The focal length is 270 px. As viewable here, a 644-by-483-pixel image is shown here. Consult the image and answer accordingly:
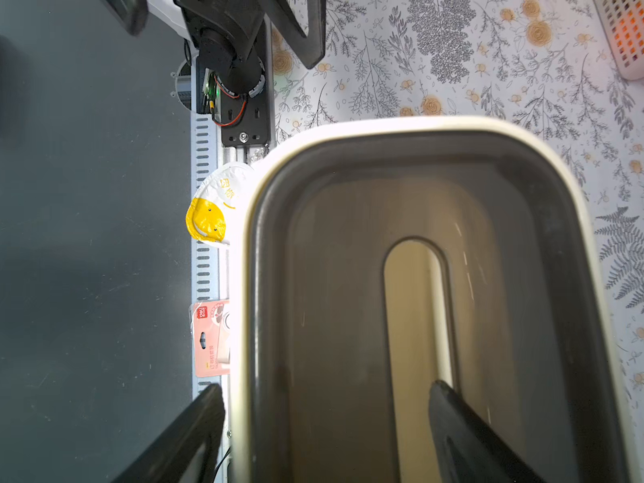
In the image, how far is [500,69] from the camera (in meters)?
0.419

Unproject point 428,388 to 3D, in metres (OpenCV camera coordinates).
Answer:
(0.041, 0.053, 0.103)

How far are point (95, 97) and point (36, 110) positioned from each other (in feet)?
0.303

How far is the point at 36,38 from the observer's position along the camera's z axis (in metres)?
0.434

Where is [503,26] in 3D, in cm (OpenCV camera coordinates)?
(28.6, -31.6, 42.6)

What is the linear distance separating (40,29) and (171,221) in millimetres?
366

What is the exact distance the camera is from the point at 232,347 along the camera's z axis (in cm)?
9.4

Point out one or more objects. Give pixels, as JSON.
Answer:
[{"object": "dark brown slotted lid", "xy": [351, 294]}]

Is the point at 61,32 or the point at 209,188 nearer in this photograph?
the point at 209,188

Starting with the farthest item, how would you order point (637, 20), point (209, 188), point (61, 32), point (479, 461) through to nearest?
point (61, 32) > point (637, 20) > point (209, 188) > point (479, 461)

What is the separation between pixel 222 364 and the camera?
0.373 meters

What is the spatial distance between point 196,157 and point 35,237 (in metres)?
0.260

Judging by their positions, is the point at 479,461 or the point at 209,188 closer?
the point at 479,461

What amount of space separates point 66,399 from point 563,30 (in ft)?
2.958

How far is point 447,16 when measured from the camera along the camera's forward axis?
0.429 meters

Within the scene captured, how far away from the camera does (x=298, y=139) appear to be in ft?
0.337

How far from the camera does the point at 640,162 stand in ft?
1.318

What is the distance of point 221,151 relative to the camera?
1.351 feet
